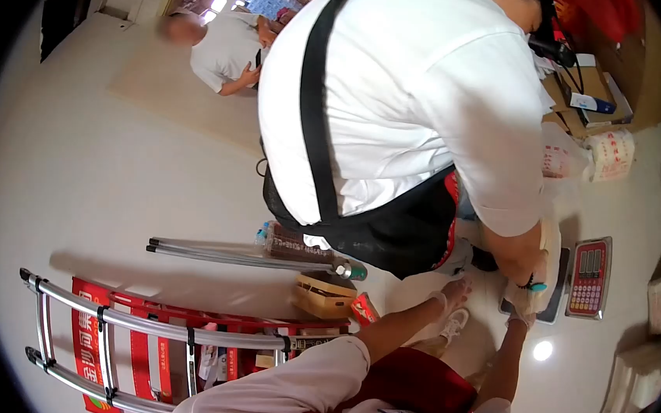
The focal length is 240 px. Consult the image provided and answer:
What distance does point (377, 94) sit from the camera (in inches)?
7.35

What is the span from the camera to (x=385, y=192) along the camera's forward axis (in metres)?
0.368

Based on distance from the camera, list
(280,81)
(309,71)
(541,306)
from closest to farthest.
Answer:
(309,71), (280,81), (541,306)

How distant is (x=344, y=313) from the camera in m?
1.456

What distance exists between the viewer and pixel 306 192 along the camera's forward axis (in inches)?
13.70

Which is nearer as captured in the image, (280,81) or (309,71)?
(309,71)

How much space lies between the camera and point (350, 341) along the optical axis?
0.284 metres

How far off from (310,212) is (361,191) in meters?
0.089

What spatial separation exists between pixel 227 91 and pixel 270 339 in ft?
4.646

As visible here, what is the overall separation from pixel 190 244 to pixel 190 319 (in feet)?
1.583

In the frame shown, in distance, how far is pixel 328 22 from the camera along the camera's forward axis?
0.540ft

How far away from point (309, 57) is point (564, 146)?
3.006 feet

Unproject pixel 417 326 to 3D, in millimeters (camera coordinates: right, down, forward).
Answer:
(158, 223, 385)

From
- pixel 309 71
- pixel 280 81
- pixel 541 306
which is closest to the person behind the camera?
pixel 309 71

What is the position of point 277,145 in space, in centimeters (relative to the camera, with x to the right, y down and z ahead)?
(-7.0, -8.0, 30.4)

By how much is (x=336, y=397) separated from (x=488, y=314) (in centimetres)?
104.7

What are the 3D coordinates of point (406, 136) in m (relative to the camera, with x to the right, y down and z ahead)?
(0.079, -0.074, 0.236)

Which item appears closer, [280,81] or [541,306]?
[280,81]

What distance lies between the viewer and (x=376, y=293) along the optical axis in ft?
4.667

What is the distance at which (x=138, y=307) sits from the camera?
809 mm

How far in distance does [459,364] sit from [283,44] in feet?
3.967

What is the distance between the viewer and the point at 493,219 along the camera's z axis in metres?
0.225
